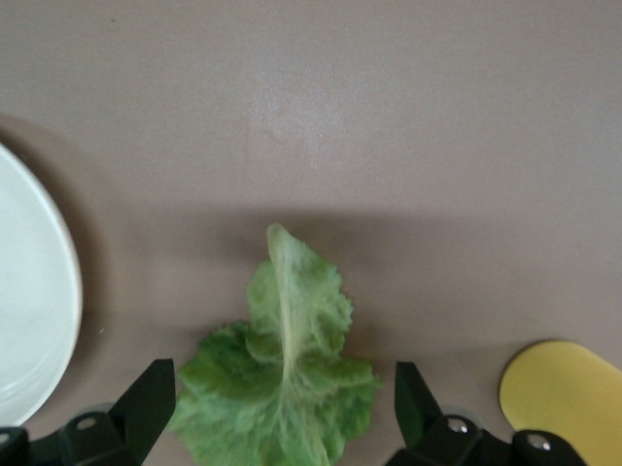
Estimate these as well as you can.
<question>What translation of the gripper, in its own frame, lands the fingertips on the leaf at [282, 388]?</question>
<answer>0.6 cm left, 3.1 cm down and 4.1 cm forward</answer>
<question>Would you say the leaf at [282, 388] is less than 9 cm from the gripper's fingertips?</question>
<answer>Yes</answer>
